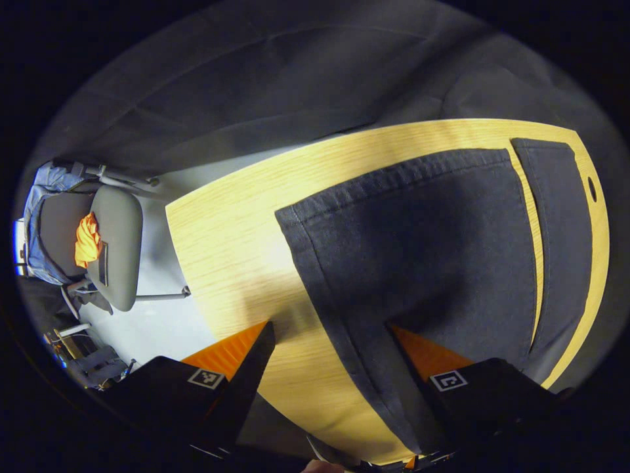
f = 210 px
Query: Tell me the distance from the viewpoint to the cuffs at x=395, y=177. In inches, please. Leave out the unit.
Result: 5.2
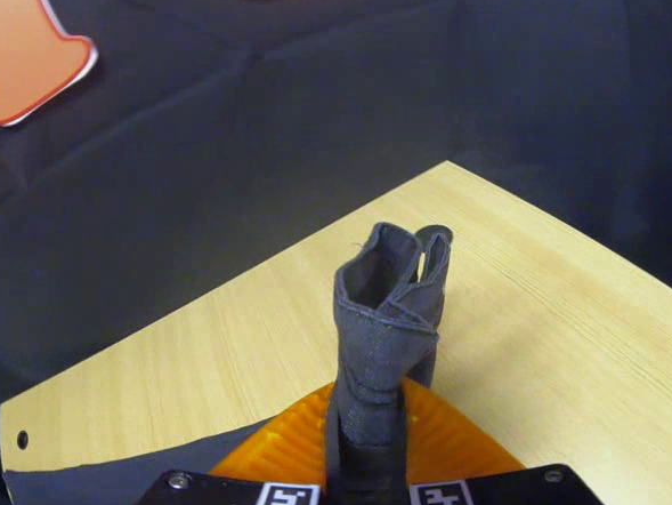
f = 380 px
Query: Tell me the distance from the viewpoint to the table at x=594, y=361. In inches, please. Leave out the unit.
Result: 9.9
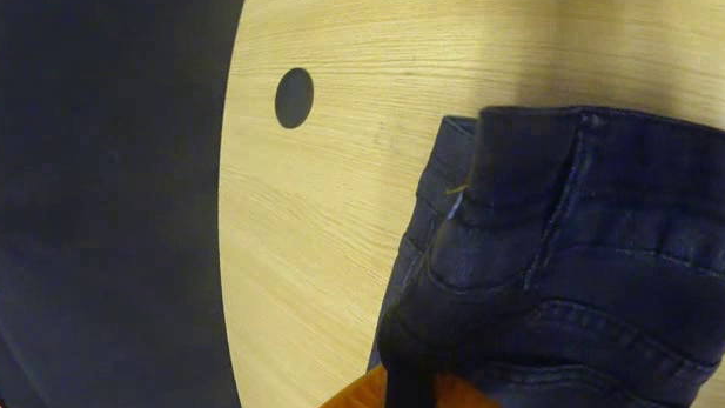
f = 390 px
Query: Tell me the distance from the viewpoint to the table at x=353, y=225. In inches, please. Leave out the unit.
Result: 10.1
